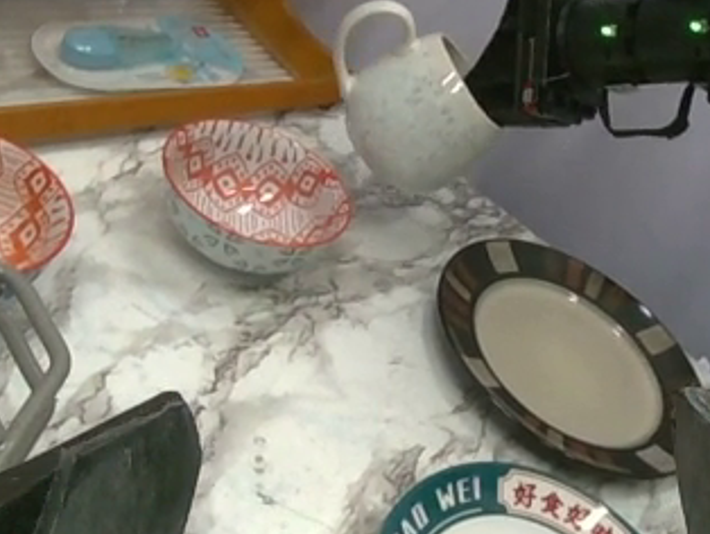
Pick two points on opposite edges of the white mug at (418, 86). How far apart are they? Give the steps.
Real span ≈ 8.8 cm
Endpoints: (347, 122), (464, 63)
Apparent span = √((464 - 347)² + (122 - 63)²) = 131 px
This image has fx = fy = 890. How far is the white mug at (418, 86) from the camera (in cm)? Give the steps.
Depth = focal length × real span / apparent span = 890 × 8.8 / 131 = 59.8 cm
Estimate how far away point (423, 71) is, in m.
0.561
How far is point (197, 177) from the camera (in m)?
0.566
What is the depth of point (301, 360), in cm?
53.1
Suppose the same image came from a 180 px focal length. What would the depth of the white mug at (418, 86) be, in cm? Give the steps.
Depth = focal length × real span / apparent span = 180 × 8.8 / 131 = 12.1 cm
